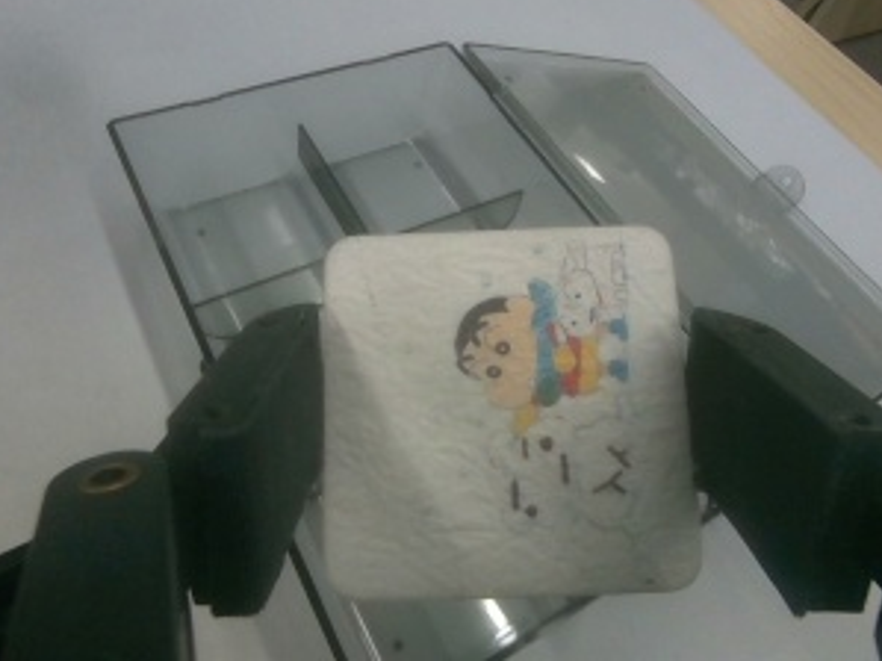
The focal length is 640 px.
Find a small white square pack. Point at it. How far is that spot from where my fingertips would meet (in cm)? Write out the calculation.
Where the fingertips would meet: at (495, 343), depth ≈ 11.2 cm
Small white square pack: at (508, 467), depth ≈ 8.8 cm
Ahead = object depth - fingertip depth = 8.8 - 11.2 = -2.4 cm
Right of the fingertips ≈ 0.0 cm
Down from the fingertips ≈ 1.6 cm
Straight-line distance = sqrt(ahead^2 + right^2 + down^2) = sqrt((-2.4)^2 + 0.0^2 + 1.6^2) = 2.9 cm
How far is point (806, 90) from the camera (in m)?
0.372
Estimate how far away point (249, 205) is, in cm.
24.0
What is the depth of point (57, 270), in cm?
21.7
